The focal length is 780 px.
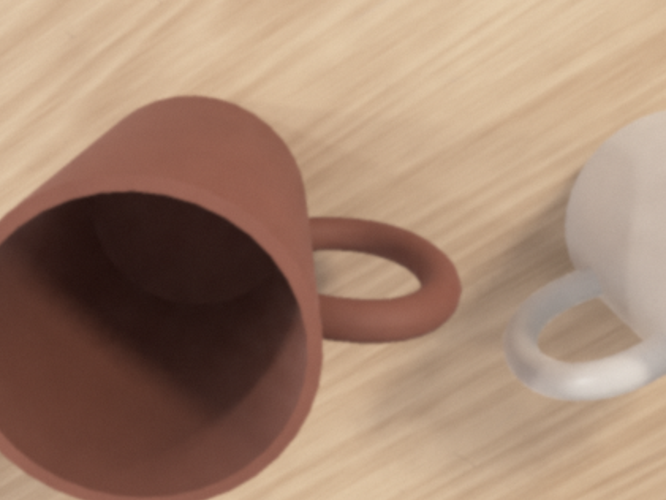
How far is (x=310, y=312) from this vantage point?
147 mm

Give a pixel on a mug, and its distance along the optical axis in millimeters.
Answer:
[168, 309], 248 millimeters

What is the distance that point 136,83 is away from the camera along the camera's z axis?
237mm

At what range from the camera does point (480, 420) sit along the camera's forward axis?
28.1 centimetres

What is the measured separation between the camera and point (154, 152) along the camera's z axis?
156 mm

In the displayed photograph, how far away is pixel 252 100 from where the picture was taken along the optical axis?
0.241 metres

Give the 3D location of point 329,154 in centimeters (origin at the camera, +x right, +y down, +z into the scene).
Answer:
(-0.1, -3.0, 24.7)

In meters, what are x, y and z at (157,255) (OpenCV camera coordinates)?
(-0.056, 0.002, 0.250)

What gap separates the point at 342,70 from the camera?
240mm

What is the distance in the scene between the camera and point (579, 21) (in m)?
0.239

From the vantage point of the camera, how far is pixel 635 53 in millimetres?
243
